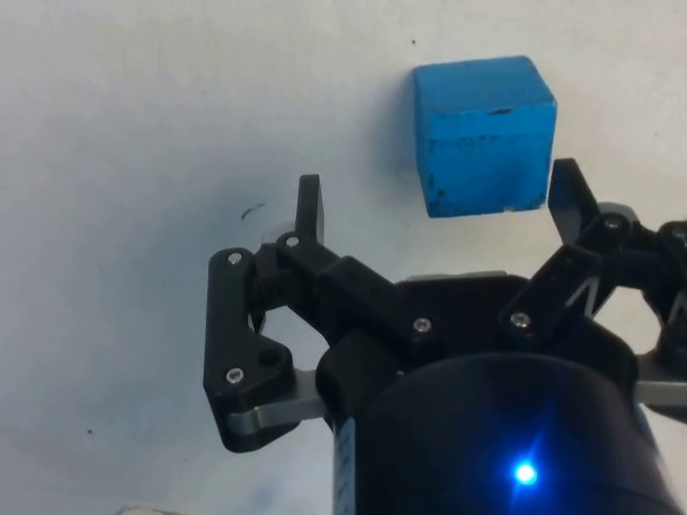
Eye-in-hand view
What's the distance from my viewpoint to pixel <311, 59> in cm? Digits only.
28.9
camera to pixel <5, 455> distance pls
I need it in cm. Digits only.
46.1
What distance separates pixel <637, 62> from the camera in cm? Digits only.
29.0
I'd like to know the distance between pixel <637, 62> and pixel <5, 455>. I need it in cm. Digits only.
46.1
How far from the camera would you say pixel <421, 43> is in cm? Digits only.
28.5
Estimate how far from the lens pixel <310, 469> is. I need it in cm. Digits only.
47.0
